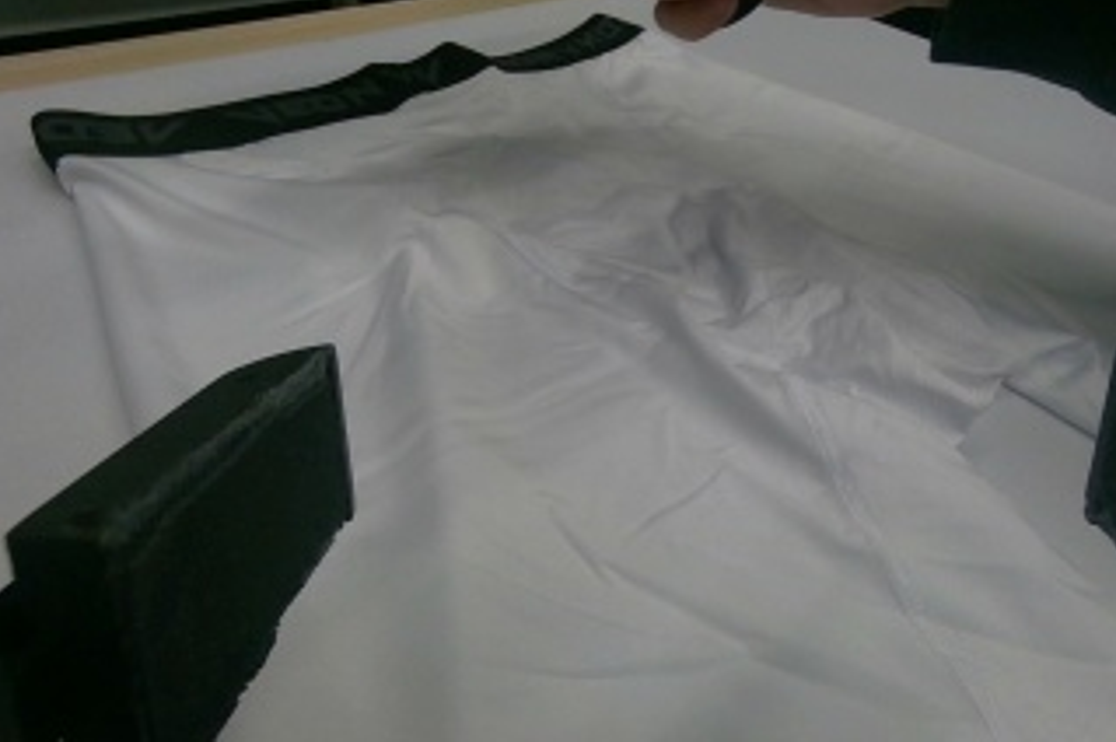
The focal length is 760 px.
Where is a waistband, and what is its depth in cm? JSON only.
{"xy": [313, 92], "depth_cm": 35.2}
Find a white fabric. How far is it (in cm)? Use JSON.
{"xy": [610, 358], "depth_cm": 24.1}
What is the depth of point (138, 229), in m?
0.261
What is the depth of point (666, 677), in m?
0.163
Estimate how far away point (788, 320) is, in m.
0.268
